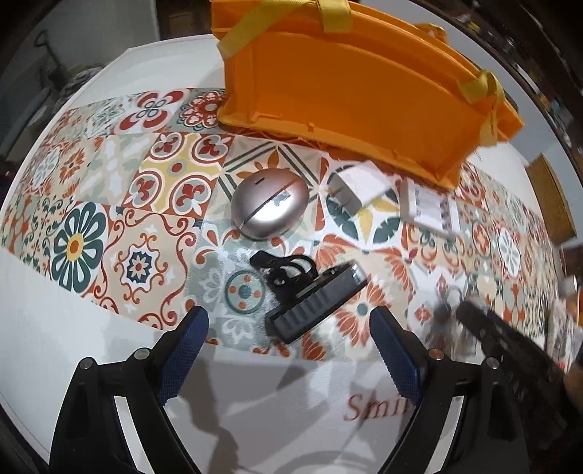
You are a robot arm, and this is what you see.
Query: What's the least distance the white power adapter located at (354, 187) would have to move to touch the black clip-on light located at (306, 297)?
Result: 5.1 cm
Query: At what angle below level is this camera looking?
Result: 67 deg
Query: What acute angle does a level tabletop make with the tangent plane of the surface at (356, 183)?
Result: 1 deg
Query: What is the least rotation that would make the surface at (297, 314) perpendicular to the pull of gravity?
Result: 5 deg
